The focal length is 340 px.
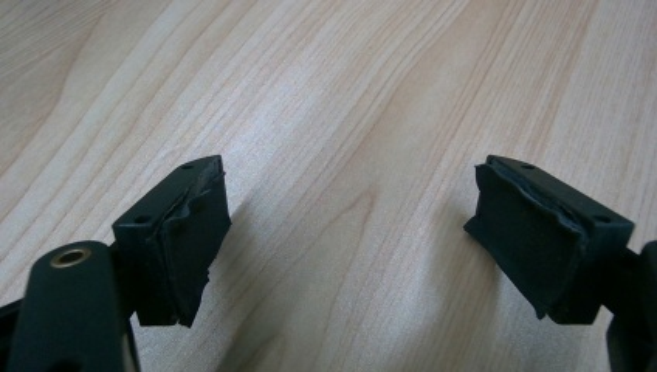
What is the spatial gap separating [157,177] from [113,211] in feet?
0.053

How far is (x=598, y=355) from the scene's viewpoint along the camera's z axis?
0.289ft

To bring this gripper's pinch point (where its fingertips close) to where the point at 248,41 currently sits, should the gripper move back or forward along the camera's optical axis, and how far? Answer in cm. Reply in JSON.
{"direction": "forward", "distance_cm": 2.2}

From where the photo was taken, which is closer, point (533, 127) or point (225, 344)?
point (225, 344)

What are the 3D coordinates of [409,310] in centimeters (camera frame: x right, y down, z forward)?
(2.2, 3.4, 9.2)

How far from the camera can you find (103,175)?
109 millimetres

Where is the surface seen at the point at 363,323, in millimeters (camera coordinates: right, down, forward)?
(9, 37, 91)

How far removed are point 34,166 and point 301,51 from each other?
100mm

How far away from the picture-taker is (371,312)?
9.2 centimetres

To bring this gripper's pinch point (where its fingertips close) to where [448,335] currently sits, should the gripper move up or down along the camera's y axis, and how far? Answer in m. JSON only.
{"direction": "down", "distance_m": 0.038}

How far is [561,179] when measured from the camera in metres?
0.109

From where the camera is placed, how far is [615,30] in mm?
136

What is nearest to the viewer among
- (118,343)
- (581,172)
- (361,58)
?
(118,343)

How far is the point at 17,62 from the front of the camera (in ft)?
0.422

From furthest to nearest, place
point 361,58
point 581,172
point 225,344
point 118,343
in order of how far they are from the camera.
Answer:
point 361,58 > point 581,172 > point 225,344 > point 118,343

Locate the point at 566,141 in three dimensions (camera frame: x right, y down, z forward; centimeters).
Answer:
(8.2, -1.5, 11.5)

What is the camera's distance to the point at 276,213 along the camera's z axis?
0.340 feet

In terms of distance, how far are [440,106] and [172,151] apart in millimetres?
94

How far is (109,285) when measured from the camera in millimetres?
55

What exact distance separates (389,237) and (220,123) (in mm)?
69

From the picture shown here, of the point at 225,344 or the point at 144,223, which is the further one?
the point at 225,344

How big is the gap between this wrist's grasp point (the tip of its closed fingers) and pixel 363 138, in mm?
19

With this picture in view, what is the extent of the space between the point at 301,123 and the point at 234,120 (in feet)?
0.077

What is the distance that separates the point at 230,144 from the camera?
11.4 centimetres

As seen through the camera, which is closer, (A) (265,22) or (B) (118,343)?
(B) (118,343)

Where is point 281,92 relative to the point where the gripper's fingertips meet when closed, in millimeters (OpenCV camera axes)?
(-27, -36, 11)

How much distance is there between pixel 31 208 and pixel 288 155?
82mm
